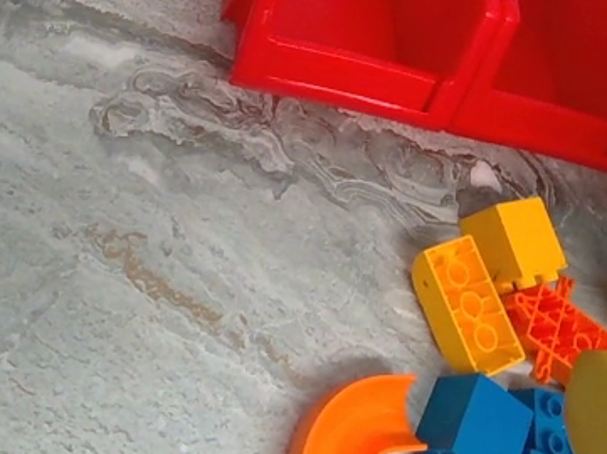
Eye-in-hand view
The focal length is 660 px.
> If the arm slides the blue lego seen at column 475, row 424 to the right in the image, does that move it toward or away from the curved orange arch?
away from
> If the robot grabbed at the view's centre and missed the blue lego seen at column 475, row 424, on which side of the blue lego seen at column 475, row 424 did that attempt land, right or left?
left
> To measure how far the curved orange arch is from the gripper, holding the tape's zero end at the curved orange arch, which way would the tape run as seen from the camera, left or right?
left
